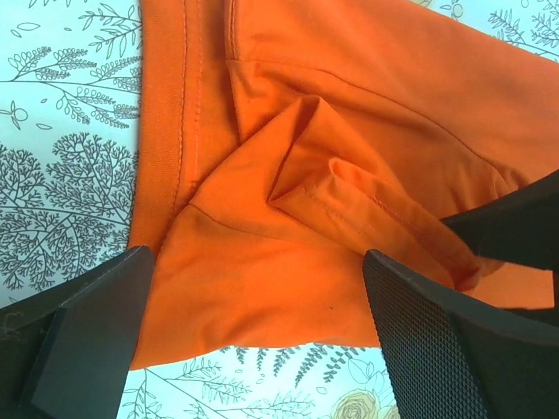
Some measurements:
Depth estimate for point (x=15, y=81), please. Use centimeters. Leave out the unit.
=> 17.1
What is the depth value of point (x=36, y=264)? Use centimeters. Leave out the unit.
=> 18.8
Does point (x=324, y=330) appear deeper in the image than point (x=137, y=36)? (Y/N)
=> Y.
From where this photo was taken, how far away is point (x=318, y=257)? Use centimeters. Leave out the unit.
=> 23.3
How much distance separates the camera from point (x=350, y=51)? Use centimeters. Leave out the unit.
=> 21.5
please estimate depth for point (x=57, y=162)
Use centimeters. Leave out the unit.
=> 18.3
